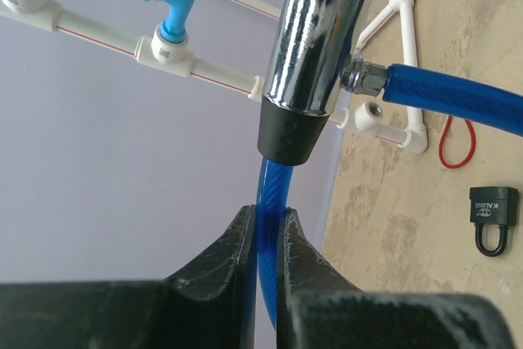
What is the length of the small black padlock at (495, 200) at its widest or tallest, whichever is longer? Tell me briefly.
0.09 m or so.
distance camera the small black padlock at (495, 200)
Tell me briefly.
Roughly 0.43 m.
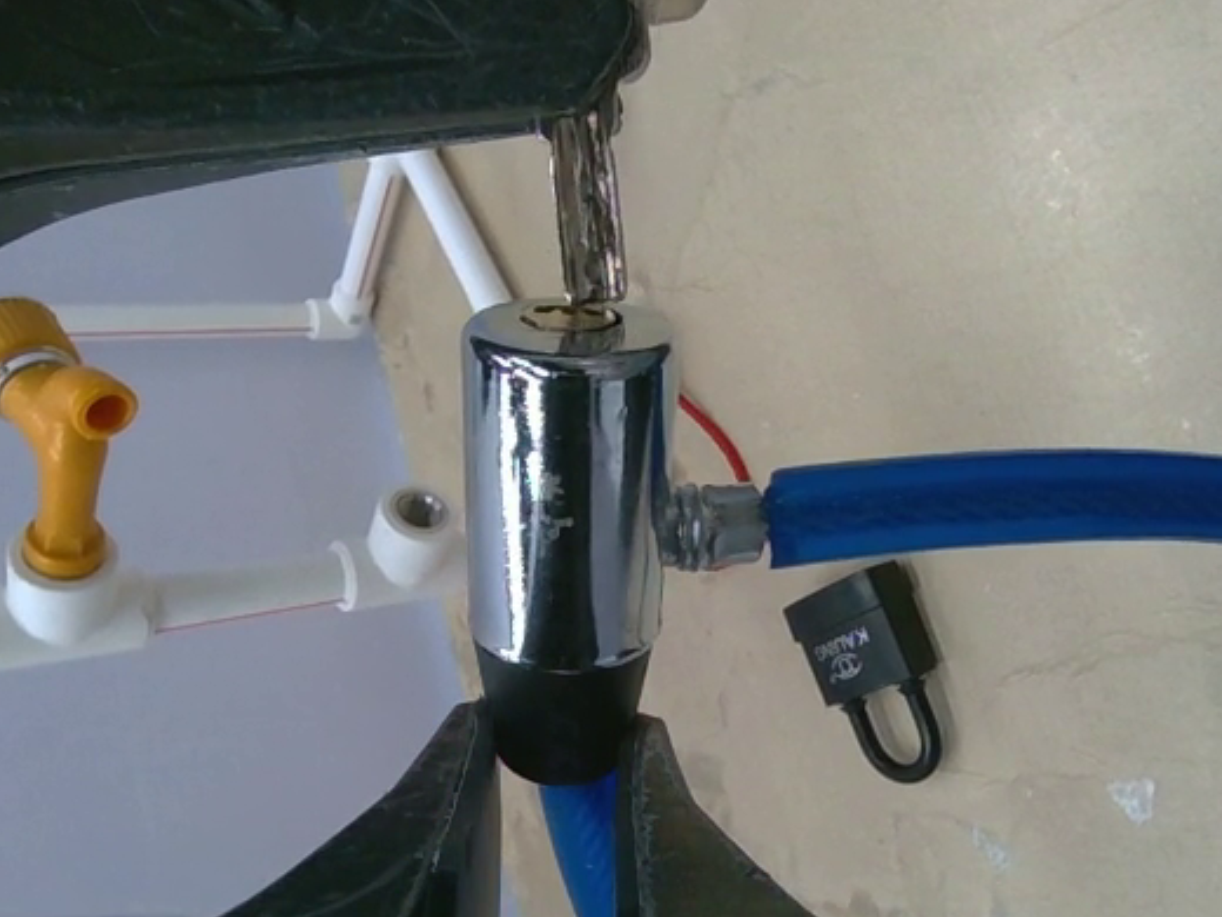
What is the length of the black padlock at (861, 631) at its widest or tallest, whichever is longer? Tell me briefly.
0.08 m or so.
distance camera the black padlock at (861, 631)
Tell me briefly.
Roughly 0.41 m.
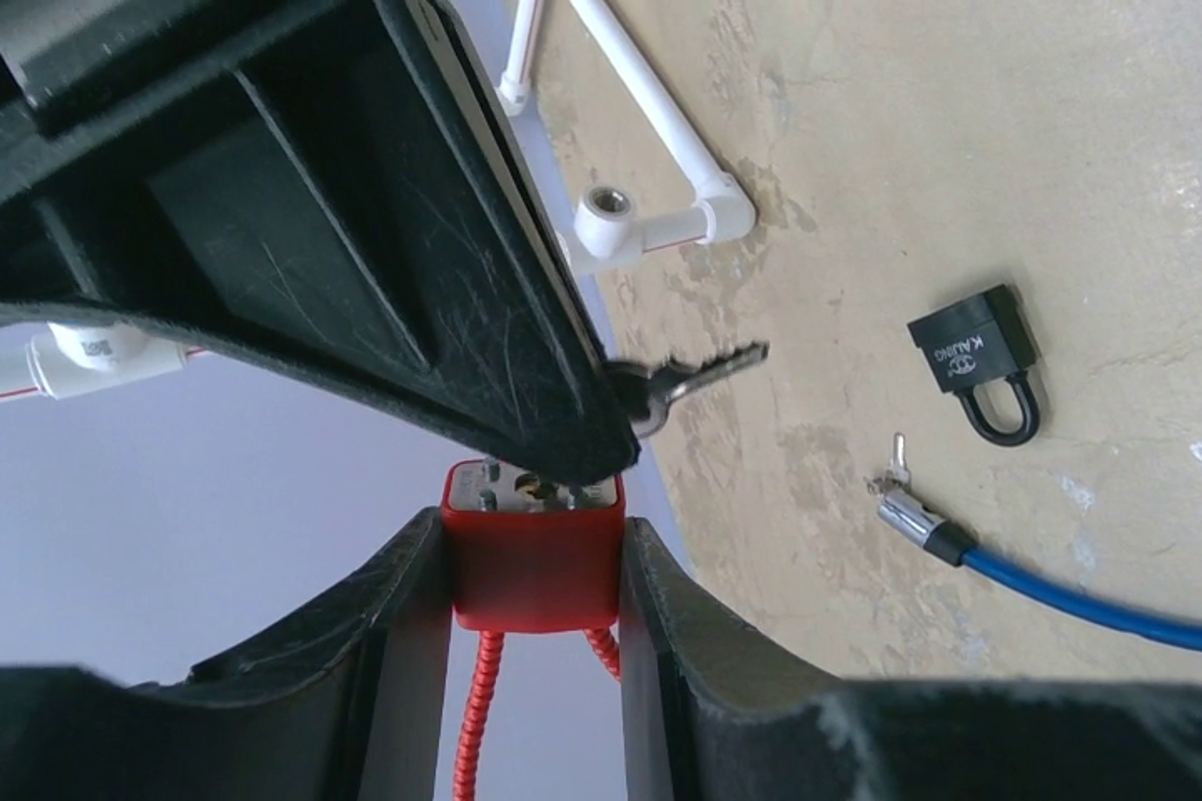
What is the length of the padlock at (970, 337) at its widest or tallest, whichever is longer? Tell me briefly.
0.09 m or so.
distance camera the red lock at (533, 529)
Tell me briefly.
Roughly 0.12 m.
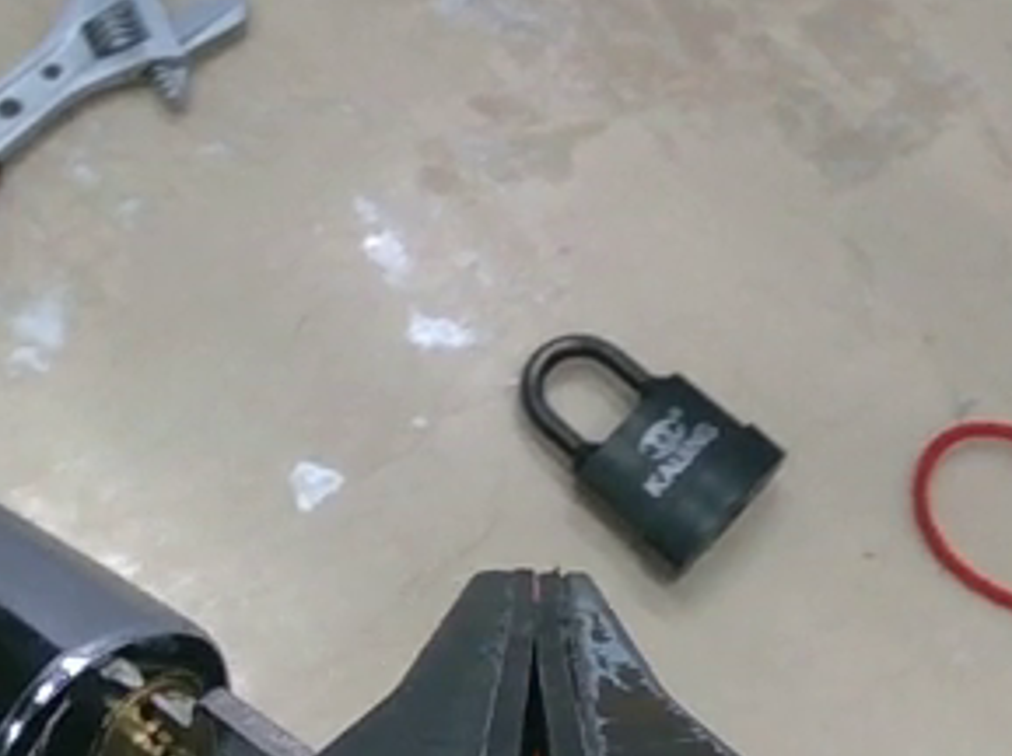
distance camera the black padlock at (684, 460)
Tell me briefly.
Roughly 0.50 m.
